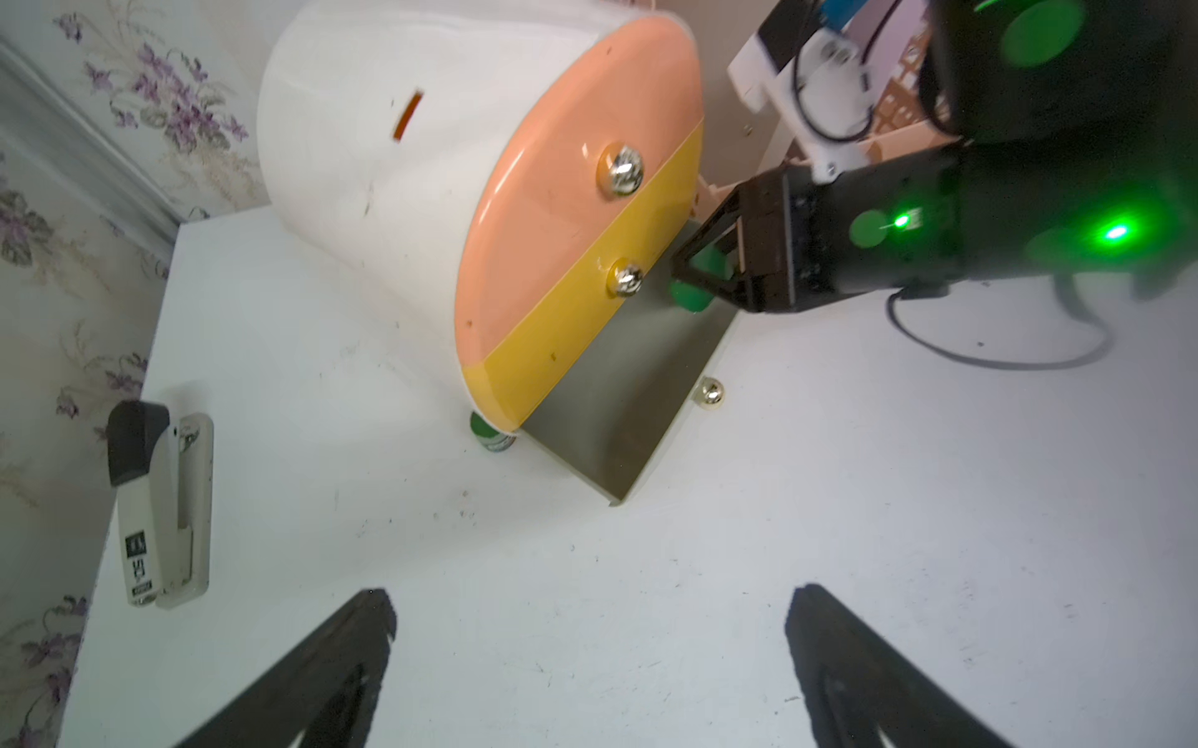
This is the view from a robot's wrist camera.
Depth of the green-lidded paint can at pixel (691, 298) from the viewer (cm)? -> 28.7 cm.
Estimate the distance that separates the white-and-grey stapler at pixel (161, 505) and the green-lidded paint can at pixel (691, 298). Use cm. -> 41.8 cm.
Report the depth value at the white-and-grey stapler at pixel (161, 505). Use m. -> 0.317 m.
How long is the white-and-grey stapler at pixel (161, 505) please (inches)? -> 5.7 in.
